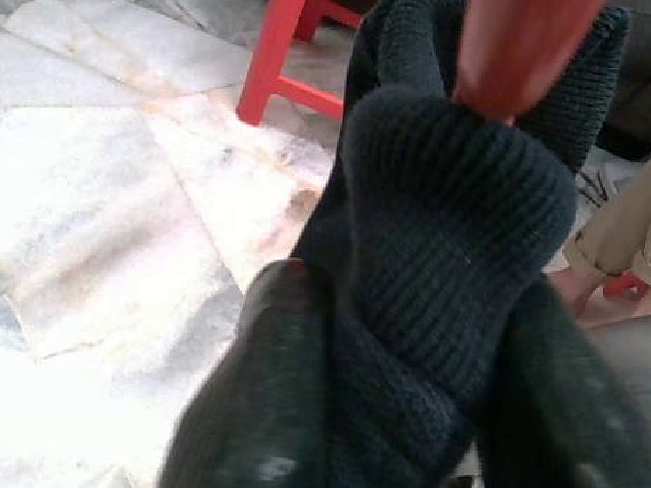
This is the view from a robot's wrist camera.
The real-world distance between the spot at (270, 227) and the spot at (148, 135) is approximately 28.8 cm.
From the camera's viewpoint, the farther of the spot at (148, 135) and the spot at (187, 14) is the spot at (187, 14).
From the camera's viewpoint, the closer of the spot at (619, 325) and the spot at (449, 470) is the spot at (449, 470).
